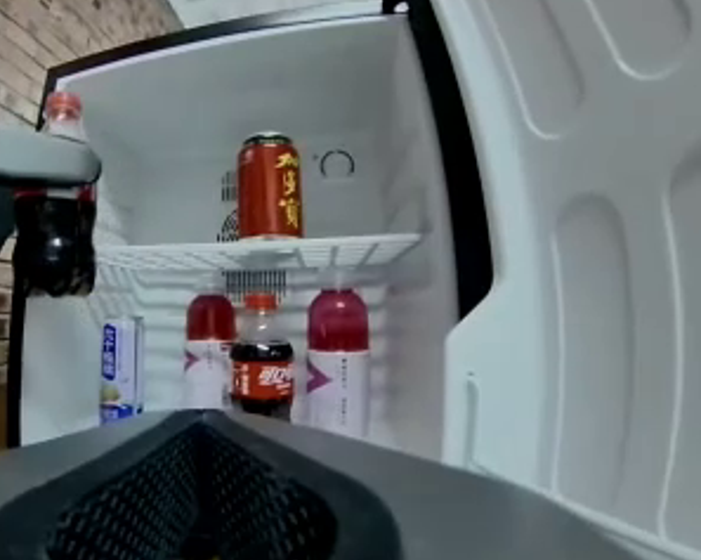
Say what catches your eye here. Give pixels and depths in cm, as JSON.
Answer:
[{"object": "held bottle", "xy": [57, 235], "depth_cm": 17.4}]

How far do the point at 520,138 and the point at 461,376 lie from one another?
5.06 inches

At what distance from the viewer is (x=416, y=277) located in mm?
331

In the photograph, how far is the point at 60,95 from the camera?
182mm

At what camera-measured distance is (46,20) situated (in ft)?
1.78

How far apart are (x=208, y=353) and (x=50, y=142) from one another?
0.29 metres

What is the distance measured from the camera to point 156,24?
3.678 feet

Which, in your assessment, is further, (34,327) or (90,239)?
(34,327)

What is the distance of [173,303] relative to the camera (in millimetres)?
440

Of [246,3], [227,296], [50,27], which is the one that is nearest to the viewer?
[227,296]

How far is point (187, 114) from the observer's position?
0.38m

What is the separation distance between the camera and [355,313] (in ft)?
1.23

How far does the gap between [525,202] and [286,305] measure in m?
0.33

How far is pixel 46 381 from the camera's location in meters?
0.26

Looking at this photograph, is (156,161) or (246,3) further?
(246,3)

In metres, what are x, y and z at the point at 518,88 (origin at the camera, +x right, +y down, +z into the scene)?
(0.101, -0.102, 0.193)

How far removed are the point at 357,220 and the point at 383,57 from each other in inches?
7.91

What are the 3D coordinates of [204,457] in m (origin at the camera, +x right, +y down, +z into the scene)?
(-0.040, 0.054, 0.096)
